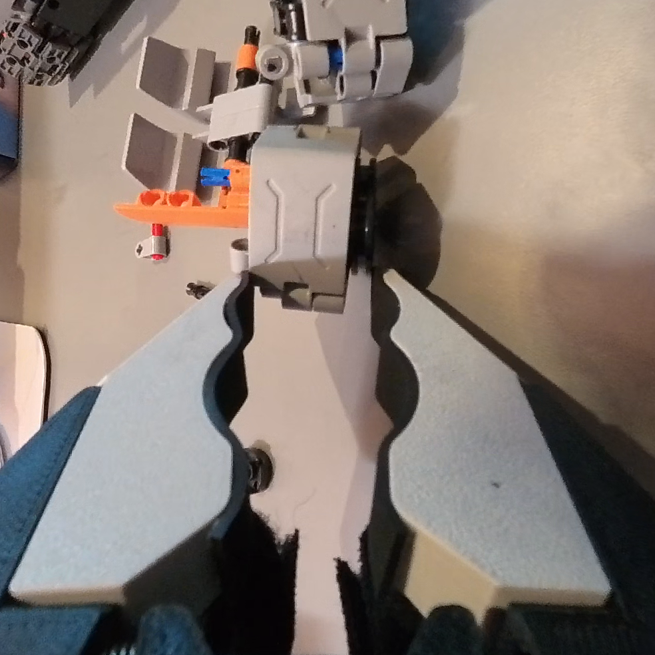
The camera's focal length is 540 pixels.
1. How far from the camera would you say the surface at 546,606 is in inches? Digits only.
2.4
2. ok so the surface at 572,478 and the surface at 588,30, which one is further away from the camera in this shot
surface at 588,30
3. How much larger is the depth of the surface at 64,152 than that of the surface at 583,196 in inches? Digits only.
7.8
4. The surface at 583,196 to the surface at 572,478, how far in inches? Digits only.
2.7
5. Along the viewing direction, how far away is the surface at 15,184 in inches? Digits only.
14.8
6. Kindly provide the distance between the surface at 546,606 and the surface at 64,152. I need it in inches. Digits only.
13.5
